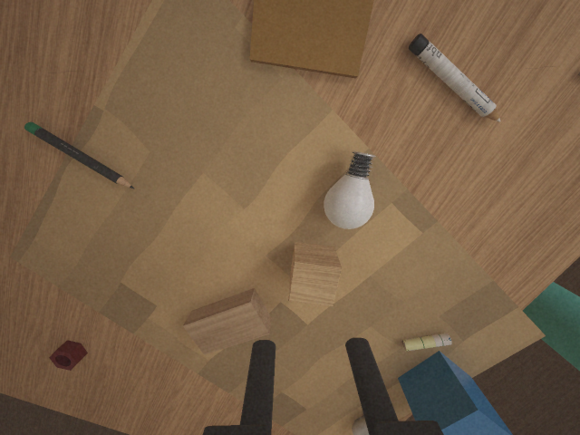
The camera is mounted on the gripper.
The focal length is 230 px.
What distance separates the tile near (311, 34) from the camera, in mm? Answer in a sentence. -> The camera sees the tile near (311, 34) at a depth of 151 mm.
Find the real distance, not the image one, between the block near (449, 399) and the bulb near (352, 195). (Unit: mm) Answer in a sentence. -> The distance separating the block near (449, 399) and the bulb near (352, 195) is roughly 214 mm.
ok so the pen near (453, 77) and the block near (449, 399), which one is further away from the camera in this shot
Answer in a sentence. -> Of the pen near (453, 77) and the block near (449, 399), the one farther from the camera is the block.
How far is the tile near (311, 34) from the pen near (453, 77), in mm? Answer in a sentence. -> Measured in 3D, the distance from the tile near (311, 34) to the pen near (453, 77) is 98 mm.
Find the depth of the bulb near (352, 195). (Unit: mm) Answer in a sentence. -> The camera is separated from the bulb near (352, 195) by 157 mm.
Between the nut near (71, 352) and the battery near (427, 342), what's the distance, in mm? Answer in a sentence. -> The distance of the nut near (71, 352) from the battery near (427, 342) is about 370 mm.
